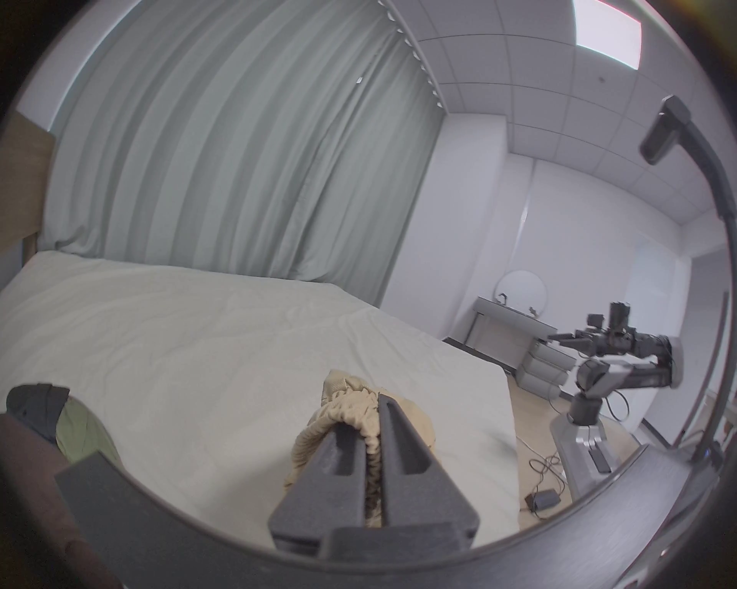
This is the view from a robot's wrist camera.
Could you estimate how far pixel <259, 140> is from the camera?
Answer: Seen from the camera, pixel <259, 140> lies at a depth of 81 cm.
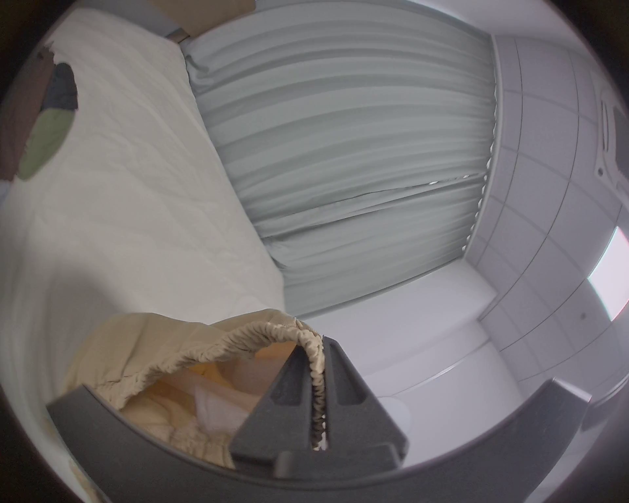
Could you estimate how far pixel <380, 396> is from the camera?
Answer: Seen from the camera, pixel <380, 396> lies at a depth of 166 cm.
